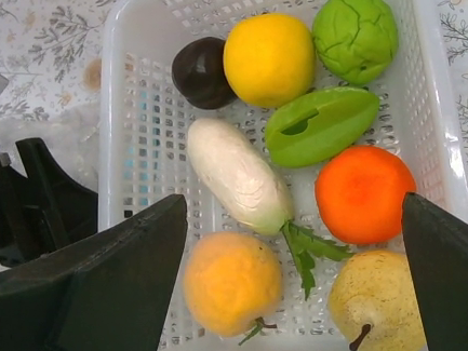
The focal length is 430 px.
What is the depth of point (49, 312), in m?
0.068
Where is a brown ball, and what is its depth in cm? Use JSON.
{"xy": [202, 72], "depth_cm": 36.5}
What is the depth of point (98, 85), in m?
0.494
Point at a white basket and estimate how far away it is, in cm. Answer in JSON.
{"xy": [115, 102], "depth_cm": 34.5}
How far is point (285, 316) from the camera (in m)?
0.365
